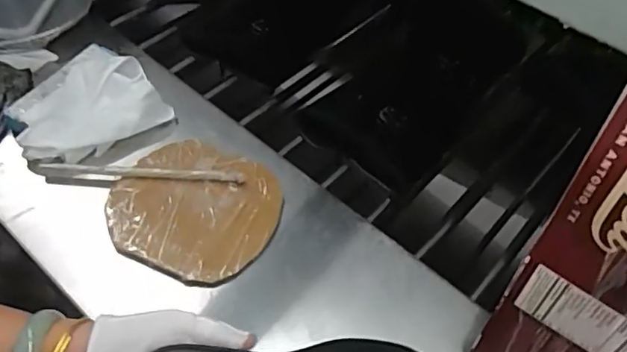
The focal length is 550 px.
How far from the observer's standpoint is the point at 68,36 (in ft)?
2.107

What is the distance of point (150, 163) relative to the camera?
55.1cm

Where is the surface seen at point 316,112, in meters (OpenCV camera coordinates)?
(0.004, -0.071, 0.623)

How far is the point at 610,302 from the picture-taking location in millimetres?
332

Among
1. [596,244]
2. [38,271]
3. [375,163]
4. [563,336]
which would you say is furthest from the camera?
[375,163]

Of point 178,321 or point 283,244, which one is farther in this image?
point 283,244

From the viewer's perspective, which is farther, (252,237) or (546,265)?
(252,237)

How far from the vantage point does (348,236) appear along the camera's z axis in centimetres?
52.7

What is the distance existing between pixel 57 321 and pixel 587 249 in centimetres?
34.7

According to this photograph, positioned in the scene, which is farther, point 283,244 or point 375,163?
point 375,163

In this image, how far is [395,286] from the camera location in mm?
499

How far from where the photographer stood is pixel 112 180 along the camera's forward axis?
1.762 feet

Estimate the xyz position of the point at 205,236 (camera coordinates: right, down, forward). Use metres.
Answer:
(-0.099, 0.056, 0.505)

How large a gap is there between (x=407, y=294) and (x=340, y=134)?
8.29 inches

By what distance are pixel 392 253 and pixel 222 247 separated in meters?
0.158

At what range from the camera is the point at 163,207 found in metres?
0.524

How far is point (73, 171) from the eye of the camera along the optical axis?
53.8 cm

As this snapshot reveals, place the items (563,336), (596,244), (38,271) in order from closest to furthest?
(596,244) → (563,336) → (38,271)

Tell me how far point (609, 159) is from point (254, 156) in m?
0.353

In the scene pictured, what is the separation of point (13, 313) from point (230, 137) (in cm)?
27.2

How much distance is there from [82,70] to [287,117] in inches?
9.03

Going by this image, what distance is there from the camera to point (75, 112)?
21.74 inches

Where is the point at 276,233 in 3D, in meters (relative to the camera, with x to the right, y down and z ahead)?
(-0.034, 0.053, 0.512)
